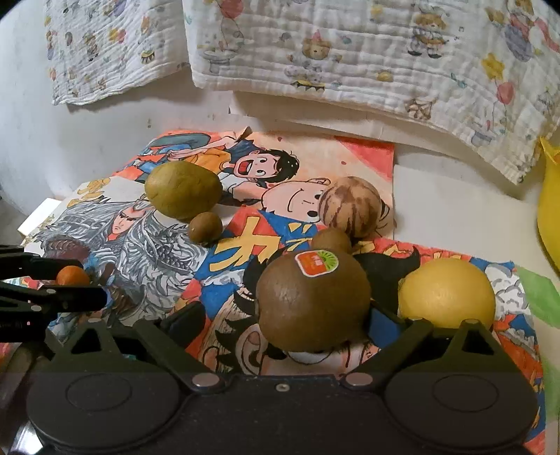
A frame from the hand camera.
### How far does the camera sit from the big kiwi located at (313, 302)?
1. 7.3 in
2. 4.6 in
2

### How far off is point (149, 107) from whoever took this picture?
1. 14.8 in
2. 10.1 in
1

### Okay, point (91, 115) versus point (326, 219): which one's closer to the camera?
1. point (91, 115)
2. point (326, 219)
2

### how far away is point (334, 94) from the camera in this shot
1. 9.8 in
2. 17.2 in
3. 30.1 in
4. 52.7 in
1

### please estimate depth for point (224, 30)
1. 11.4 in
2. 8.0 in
2

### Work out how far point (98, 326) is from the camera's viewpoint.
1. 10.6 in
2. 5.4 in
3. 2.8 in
3

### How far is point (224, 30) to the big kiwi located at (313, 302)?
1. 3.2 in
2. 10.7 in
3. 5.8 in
2

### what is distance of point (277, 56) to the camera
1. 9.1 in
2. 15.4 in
1

